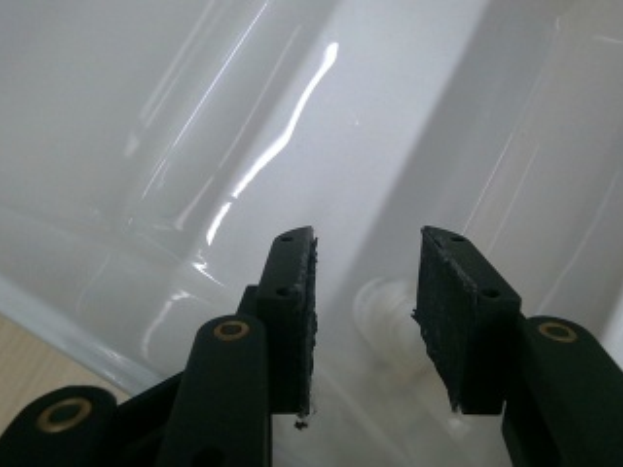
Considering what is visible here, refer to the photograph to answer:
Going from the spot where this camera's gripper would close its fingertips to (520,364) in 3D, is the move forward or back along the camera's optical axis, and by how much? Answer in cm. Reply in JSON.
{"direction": "back", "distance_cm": 4.4}

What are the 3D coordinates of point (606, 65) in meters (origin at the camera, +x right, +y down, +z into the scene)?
(0.160, -0.091, 0.220)

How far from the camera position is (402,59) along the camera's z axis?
22.3 cm

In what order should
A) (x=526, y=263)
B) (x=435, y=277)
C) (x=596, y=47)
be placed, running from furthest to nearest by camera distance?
(x=596, y=47) → (x=526, y=263) → (x=435, y=277)

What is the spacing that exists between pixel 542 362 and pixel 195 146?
0.641 feet

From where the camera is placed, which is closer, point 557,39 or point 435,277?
point 435,277

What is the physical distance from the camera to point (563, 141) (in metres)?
0.213

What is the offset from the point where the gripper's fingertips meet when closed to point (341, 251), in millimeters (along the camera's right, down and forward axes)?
(0, 2, 94)

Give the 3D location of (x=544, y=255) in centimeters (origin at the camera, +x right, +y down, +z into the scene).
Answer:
(11.4, 1.1, 20.1)

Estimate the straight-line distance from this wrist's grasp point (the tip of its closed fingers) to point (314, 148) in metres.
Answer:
0.117

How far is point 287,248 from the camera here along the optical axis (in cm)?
9.8

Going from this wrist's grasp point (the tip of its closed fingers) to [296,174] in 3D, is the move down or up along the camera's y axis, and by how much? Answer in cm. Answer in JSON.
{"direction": "up", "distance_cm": 3.8}

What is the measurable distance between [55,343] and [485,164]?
19.8 cm

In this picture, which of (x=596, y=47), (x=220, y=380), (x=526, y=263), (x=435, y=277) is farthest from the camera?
(x=596, y=47)

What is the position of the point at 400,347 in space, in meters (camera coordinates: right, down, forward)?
(0.042, 0.054, 0.197)

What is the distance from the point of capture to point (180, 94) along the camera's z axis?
0.221 m

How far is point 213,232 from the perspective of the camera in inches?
8.40

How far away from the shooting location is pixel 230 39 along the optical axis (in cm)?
22.7

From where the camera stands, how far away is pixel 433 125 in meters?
0.216

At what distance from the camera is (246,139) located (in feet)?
0.722

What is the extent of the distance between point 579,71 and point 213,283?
0.223 meters

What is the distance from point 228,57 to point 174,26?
0.036m

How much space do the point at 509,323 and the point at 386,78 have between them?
0.584ft

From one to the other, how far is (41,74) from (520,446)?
27.6 centimetres

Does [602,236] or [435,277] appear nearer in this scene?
[435,277]

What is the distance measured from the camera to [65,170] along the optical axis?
0.225m

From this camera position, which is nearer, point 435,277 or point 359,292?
point 435,277
